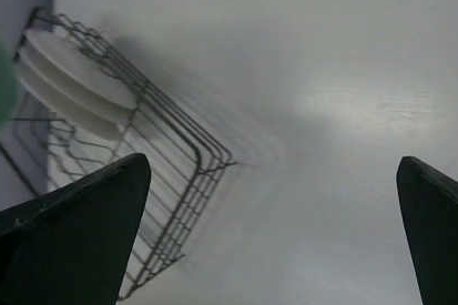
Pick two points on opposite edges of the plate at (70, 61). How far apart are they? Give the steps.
True size ≈ 16.8 cm
Opposite edges: (29, 30), (133, 107)
Size in pixels = √((133 − 29)² + (107 − 30)²) = 129 px
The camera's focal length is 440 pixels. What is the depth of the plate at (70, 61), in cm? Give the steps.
Depth = focal length × true size / size in pixels = 440 × 16.8 / 129 = 57.3 cm
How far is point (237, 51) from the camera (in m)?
0.61
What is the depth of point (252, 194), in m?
0.60
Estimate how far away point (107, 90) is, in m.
0.59
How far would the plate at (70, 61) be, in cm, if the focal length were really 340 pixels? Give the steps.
Depth = focal length × true size / size in pixels = 340 × 16.8 / 129 = 44.3 cm
